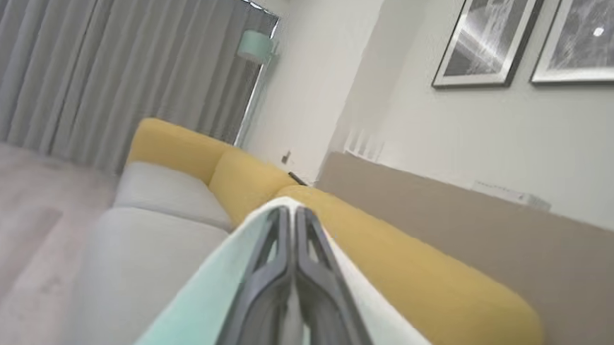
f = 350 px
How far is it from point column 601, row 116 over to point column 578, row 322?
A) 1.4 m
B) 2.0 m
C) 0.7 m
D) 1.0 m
C
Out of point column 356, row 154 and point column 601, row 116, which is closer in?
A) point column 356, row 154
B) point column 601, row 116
B
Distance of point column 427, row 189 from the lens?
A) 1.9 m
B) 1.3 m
B
